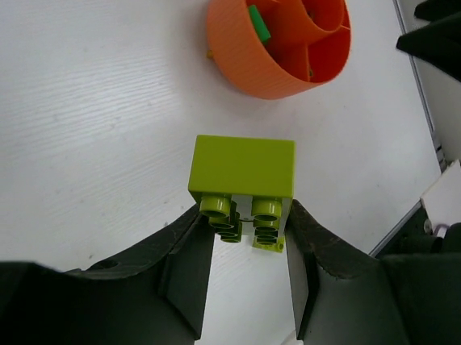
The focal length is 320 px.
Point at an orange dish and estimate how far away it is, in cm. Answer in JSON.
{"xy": [242, 48], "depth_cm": 29.5}
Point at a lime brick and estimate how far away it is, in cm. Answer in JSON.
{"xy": [242, 168], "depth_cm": 9.3}
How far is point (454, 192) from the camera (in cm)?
69.4
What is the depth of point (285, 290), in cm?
40.0
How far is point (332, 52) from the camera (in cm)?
36.6
